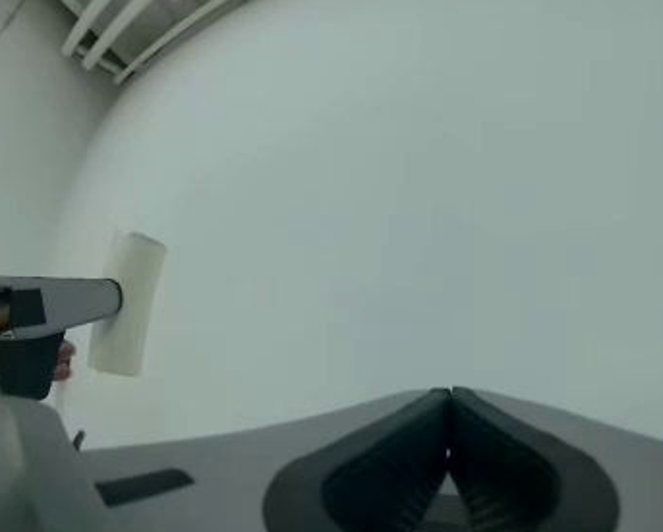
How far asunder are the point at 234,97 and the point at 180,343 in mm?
620

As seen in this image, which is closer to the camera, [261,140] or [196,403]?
[196,403]

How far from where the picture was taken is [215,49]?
1061 mm

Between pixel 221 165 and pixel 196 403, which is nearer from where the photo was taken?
pixel 196 403

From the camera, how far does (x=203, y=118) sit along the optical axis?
31.74 inches

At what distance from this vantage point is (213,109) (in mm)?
800

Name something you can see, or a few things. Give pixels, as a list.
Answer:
- tube (126, 304)

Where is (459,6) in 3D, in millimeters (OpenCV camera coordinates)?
(221, -559, 447)

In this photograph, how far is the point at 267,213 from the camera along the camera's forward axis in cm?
48.1

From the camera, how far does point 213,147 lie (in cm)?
69.8

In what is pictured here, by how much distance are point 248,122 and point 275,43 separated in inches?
14.58

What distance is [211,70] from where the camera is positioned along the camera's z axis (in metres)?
0.969

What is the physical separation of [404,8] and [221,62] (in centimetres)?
70.8

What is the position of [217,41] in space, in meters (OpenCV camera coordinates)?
(-0.550, -0.901, 1.090)

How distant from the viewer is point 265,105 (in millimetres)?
644

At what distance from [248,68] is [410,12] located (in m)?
0.502

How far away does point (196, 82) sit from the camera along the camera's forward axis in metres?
1.000
